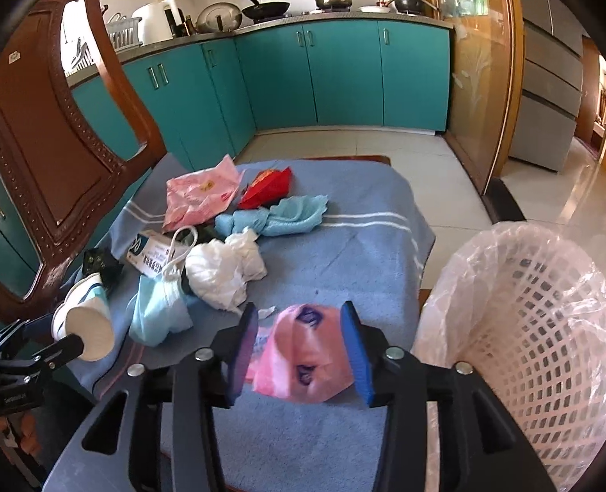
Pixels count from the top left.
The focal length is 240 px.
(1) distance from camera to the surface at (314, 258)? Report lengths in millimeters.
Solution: 226 mm
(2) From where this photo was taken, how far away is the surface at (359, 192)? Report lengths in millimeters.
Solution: 275 mm
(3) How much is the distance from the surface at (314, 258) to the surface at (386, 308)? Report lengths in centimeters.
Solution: 8.3 cm
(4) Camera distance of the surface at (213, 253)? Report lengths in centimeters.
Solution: 19.0 cm
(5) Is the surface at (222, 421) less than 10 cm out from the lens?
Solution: Nope
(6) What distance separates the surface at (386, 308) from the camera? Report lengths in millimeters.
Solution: 176 mm
